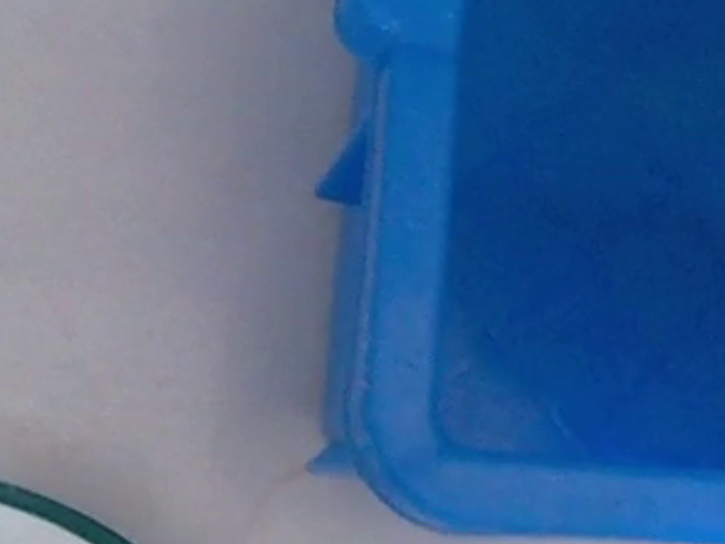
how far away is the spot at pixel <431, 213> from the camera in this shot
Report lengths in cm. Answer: Close to 15.4 centimeters.
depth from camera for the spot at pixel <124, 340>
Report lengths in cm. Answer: Close to 23.1 centimeters.
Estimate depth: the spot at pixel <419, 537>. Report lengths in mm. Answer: Maybe 239 millimeters.
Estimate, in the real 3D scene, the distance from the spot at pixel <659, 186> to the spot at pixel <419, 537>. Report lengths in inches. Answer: Approximately 4.6 inches.
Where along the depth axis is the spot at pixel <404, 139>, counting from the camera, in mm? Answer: I'd estimate 155 millimeters.
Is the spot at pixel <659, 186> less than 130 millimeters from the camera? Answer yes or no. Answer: no
